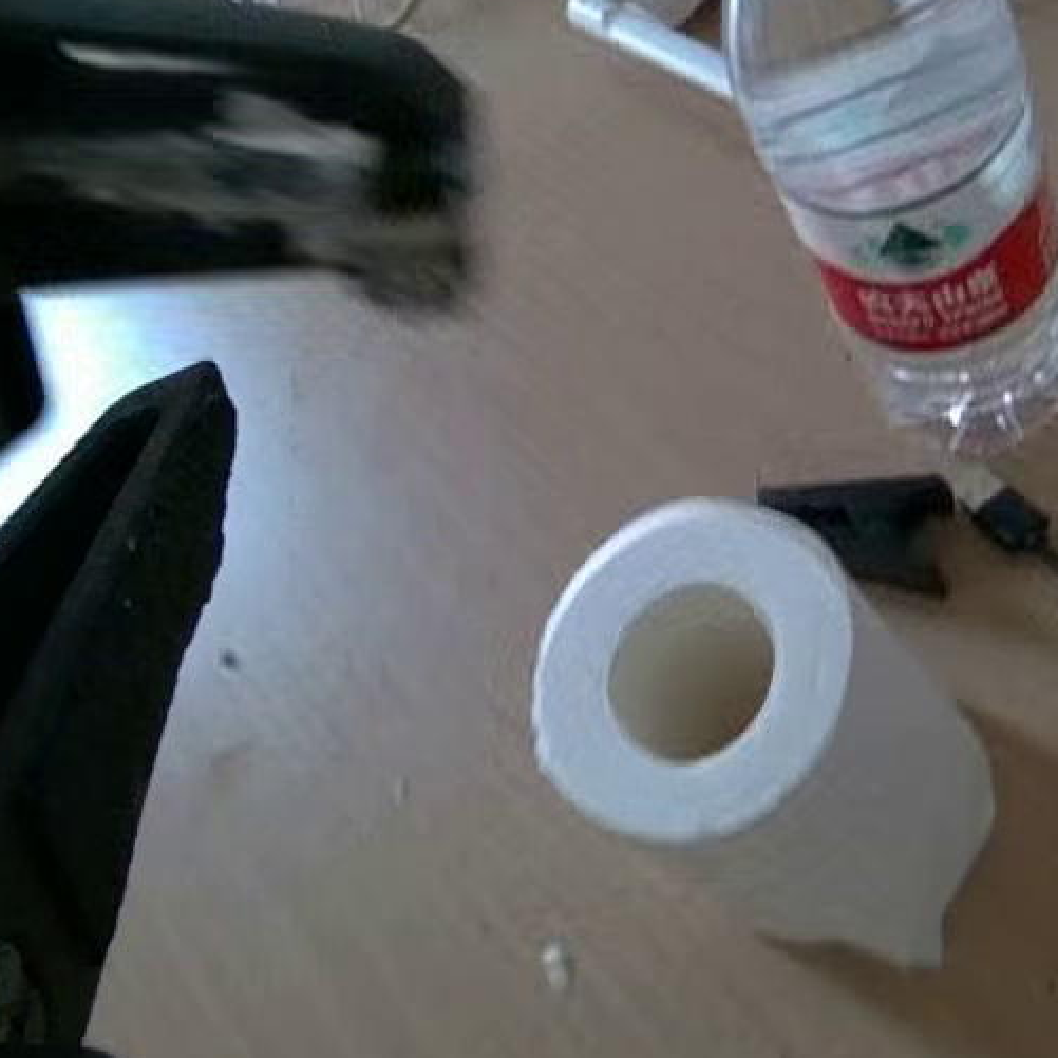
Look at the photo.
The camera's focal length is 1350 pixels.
how wide would u say the white paper roll at (754, 738) is
A. 12.5 cm B. 6.8 cm C. 3.7 cm

B. 6.8 cm

If I'm looking through this camera, how far away is the white paper roll at (754, 738)?
A. 75.6 cm B. 28.2 cm C. 46.2 cm

B. 28.2 cm

